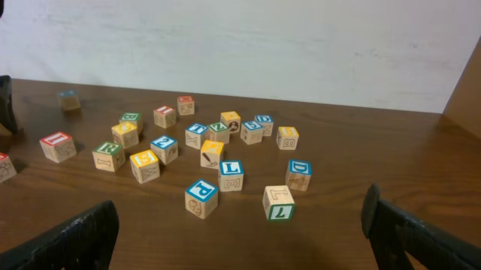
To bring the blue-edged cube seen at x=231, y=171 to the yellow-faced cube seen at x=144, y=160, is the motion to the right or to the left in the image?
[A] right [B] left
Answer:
B
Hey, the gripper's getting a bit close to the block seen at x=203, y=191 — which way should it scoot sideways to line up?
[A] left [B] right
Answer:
A
